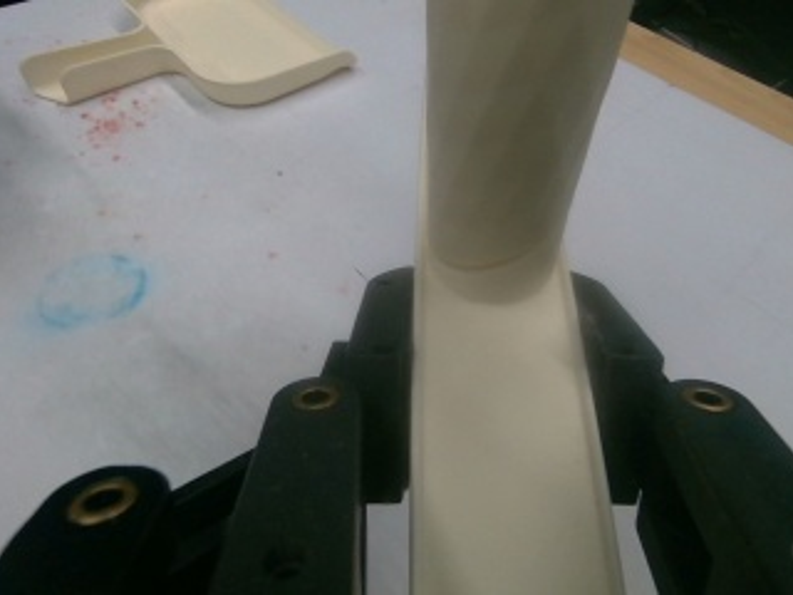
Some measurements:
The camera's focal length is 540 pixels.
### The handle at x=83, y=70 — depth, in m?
0.332

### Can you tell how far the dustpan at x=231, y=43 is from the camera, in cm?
39.2

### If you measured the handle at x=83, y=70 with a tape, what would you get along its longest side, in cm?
8.6

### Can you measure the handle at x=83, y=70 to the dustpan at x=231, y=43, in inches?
4.0

